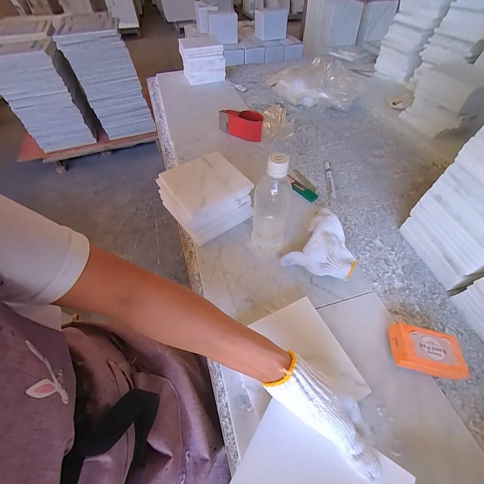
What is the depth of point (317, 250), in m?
0.409
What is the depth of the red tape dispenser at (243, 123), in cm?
74.5
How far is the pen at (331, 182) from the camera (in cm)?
62.6
